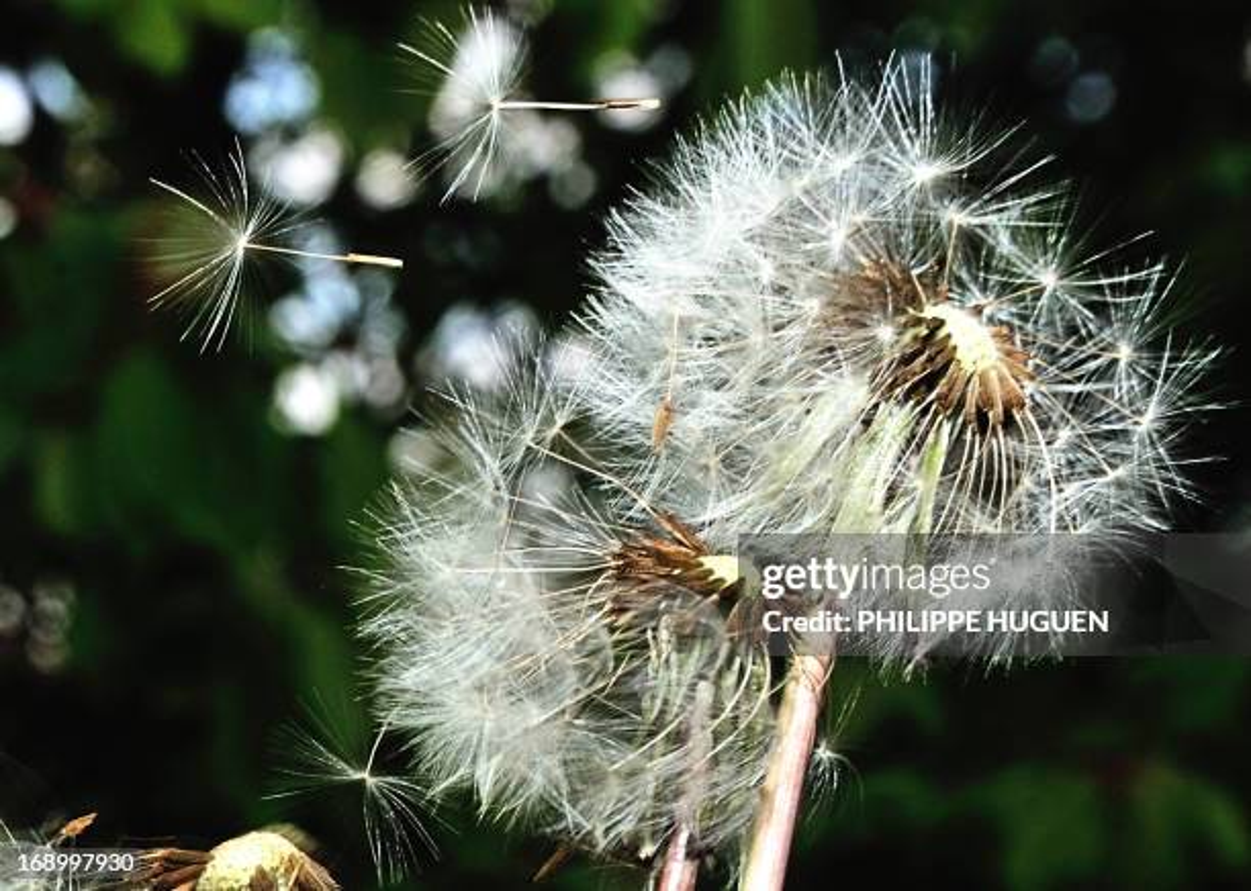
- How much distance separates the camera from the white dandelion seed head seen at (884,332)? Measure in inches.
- 7.3 in
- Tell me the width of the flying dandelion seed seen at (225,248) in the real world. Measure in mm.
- 10 mm
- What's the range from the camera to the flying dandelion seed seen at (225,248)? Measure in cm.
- 20.4 cm
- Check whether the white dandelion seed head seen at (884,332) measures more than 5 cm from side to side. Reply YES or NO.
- NO
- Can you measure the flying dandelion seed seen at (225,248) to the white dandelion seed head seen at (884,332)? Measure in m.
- 0.045 m
